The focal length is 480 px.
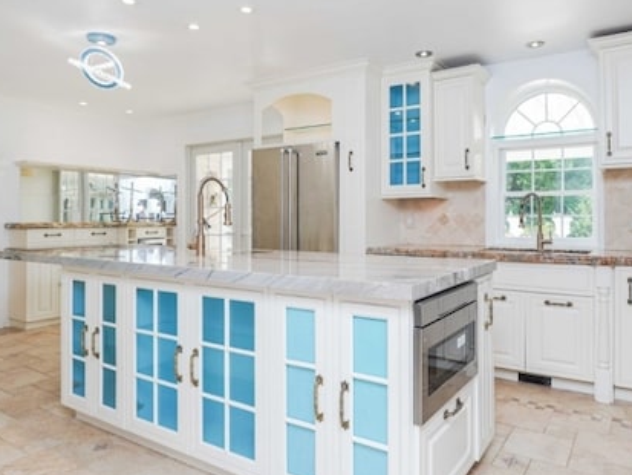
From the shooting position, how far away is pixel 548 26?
310 centimetres

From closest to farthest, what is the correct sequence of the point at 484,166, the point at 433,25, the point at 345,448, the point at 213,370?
the point at 345,448 → the point at 213,370 → the point at 433,25 → the point at 484,166

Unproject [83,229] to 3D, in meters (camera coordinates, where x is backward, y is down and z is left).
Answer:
(-5.80, -0.11, 2.65)

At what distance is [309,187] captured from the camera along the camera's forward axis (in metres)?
4.24

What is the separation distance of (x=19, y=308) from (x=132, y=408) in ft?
11.6

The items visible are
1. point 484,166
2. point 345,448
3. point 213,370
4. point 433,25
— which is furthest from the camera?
point 484,166

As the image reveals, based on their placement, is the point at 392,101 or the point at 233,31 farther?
the point at 392,101

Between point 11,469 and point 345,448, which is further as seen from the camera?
point 11,469

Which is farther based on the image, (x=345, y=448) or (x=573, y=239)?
(x=573, y=239)

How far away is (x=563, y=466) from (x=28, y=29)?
4.19 m

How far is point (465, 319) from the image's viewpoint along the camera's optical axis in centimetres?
199

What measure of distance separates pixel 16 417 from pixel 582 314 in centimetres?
354

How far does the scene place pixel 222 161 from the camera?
238 inches

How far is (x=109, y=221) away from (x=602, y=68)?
5679mm

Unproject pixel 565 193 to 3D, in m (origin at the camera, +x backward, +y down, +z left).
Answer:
(-3.70, -0.35, -2.01)

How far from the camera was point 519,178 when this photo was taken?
12.8 ft

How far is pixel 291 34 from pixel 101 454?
279cm

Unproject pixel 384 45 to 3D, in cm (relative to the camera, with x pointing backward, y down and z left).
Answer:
(-357, -147, -53)

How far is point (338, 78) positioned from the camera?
4106 mm

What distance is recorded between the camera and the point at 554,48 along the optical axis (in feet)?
11.4

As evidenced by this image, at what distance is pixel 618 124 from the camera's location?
312 cm

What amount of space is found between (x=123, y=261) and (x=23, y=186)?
429cm

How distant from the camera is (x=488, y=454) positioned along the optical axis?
2387mm
